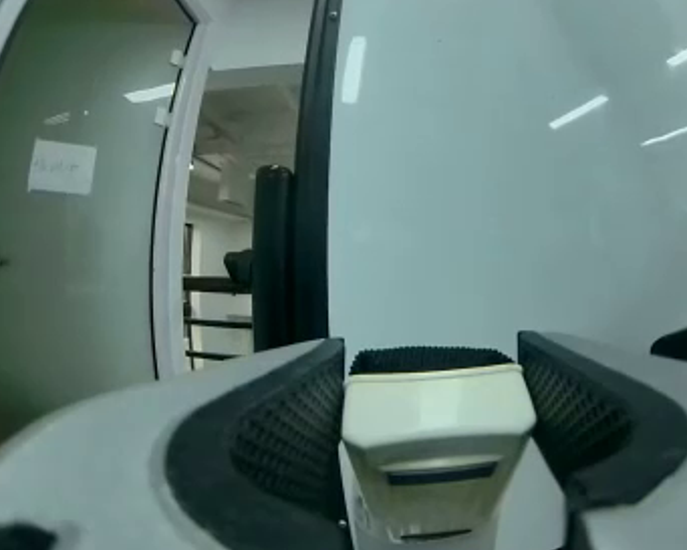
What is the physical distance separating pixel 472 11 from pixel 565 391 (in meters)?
0.246

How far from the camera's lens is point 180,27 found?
1.221 meters

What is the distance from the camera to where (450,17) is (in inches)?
6.16

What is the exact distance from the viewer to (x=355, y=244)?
6.80 inches

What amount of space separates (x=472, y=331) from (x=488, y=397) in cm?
10.7

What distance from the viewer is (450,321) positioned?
0.571ft

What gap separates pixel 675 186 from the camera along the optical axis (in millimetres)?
155

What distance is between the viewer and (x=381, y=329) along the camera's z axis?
0.176 metres

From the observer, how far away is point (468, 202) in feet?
0.550

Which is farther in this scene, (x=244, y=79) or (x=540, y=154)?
(x=244, y=79)

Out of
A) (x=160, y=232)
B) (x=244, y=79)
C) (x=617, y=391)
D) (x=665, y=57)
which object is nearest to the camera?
(x=617, y=391)

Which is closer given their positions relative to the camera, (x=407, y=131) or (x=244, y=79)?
(x=407, y=131)

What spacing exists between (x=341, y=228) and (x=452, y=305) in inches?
3.08

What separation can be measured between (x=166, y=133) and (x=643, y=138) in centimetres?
174.0

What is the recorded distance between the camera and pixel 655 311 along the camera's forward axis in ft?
0.546

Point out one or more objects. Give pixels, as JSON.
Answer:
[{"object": "eraser", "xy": [438, 486]}]

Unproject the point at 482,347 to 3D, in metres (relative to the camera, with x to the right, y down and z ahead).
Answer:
(0.081, 0.047, 0.174)

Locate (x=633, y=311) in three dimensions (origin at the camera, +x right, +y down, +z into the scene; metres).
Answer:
(0.210, 0.042, 0.168)
